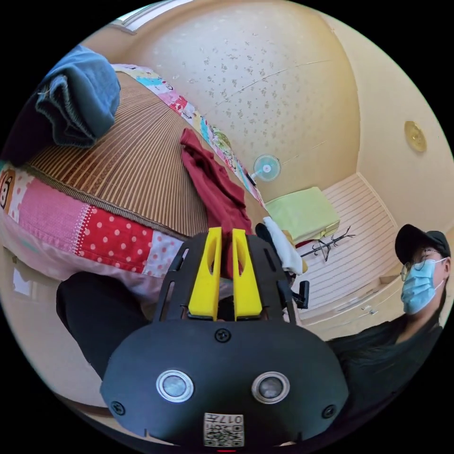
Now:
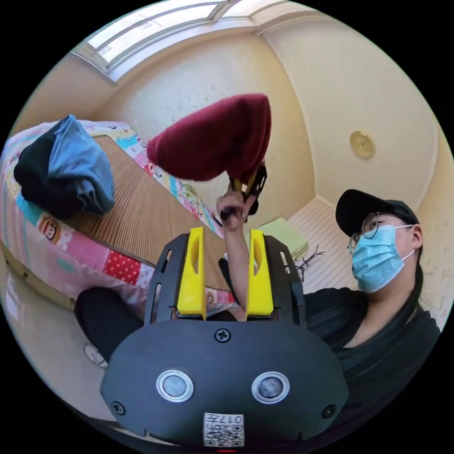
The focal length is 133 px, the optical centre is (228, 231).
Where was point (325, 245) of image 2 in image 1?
[357, 228]
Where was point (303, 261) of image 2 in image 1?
[332, 239]
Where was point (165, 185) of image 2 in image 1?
[196, 127]
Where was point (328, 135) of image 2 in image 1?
[382, 113]
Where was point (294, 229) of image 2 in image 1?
[329, 202]
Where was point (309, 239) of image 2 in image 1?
[341, 217]
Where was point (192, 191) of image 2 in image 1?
[226, 140]
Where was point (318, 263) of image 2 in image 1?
[346, 245]
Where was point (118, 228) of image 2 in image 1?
[117, 167]
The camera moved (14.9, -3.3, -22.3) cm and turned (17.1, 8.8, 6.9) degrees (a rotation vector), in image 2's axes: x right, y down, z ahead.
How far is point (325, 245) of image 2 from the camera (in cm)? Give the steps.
Same point in image 1: (357, 228)
Lens distortion: too large to triangulate
Depth by eye: about 276.2 cm
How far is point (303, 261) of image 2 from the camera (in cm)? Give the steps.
Same point in image 1: (332, 239)
Lens distortion: too large to triangulate
Depth by eye: about 281.4 cm
